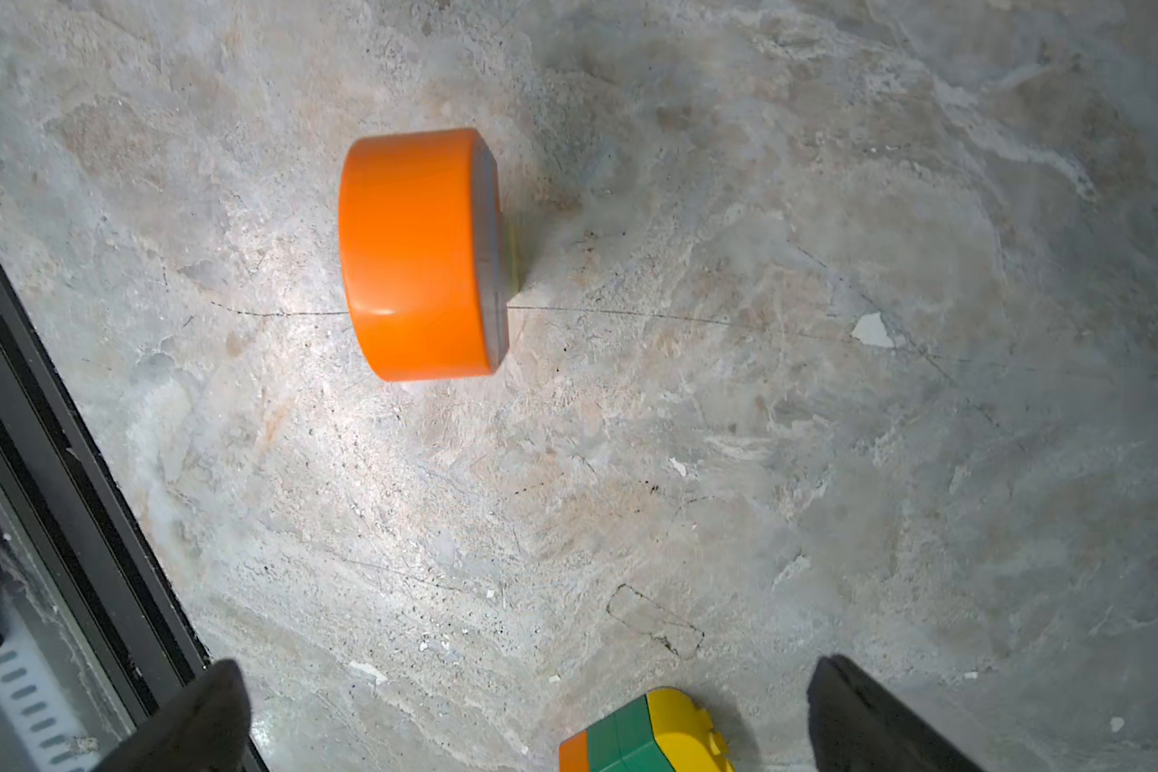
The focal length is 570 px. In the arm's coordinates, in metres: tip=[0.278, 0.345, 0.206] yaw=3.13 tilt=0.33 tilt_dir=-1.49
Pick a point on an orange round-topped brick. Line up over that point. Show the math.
Orange round-topped brick: at (421, 216)
Where the gripper would land: (532, 422)
Gap right in the picture ≈ -0.025 m
Gap up in the picture ≈ 0.079 m
Picture right, in the arm's axes = (cos(yaw), sin(yaw)) = (cos(3.13), sin(3.13)) = (-1.000, 0.012)
Picture up, in the arm's axes = (-sin(yaw), cos(yaw)) = (-0.012, -1.000)
Move = gap right × picture right + gap up × picture up = -0.025 × (-1.000, 0.012) + 0.079 × (-0.012, -1.000) = (0.024, -0.079) m
New position = tip + move = (0.278, 0.345) + (0.024, -0.079) = (0.302, 0.266) m
Length of the move = √(0.024² + (-0.079)²) = 0.083 m
Lined up before moving (within 0.02 m)? 0.083 ≥ 0.02, so no
